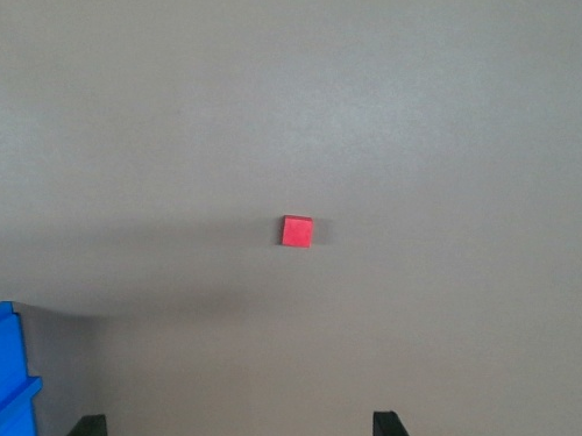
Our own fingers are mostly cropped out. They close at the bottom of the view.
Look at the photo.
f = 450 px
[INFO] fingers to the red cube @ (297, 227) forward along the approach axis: 42cm
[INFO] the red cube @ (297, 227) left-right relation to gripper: right
